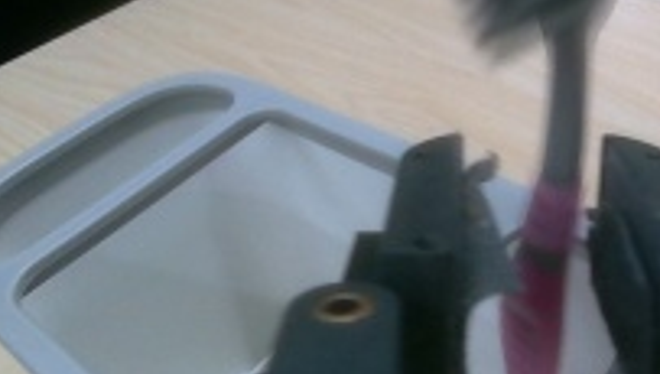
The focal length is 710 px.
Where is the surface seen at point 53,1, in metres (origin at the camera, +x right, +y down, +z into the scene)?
(-0.310, -0.213, 0.867)

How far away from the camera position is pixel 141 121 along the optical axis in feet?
0.641

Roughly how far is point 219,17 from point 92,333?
34.6 cm

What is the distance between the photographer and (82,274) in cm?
16.1

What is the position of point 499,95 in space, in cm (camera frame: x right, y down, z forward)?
(8.4, -4.6, 34.5)

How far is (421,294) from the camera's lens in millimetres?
75

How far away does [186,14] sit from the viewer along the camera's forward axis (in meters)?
0.494

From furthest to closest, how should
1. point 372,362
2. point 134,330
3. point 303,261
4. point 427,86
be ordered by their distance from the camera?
point 427,86 → point 303,261 → point 134,330 → point 372,362

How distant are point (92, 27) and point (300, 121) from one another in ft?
1.238

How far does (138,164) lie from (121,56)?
29.4 centimetres

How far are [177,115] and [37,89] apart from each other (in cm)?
29.6

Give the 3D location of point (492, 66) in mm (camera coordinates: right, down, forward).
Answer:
(85, -63, 362)

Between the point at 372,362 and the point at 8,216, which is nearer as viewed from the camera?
the point at 372,362

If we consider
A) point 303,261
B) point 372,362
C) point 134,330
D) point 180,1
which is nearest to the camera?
point 372,362

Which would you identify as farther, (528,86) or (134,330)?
(528,86)

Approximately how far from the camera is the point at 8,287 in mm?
149

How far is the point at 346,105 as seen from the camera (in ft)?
1.220

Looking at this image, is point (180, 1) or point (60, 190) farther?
point (180, 1)

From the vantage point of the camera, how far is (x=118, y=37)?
48.8cm

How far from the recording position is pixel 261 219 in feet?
0.643

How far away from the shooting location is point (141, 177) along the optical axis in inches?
6.66

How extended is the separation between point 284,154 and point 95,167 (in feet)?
0.154
